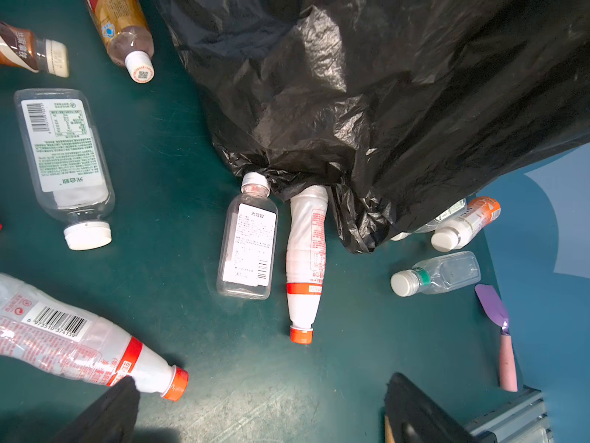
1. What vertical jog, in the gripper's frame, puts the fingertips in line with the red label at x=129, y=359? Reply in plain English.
The up/down offset of the red label at x=129, y=359 from the tool axis, in the gripper's frame, is 11.6 cm down.
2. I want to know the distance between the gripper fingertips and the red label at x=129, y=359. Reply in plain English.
From the end effector fingertips to the red label at x=129, y=359 it is 20.1 cm.
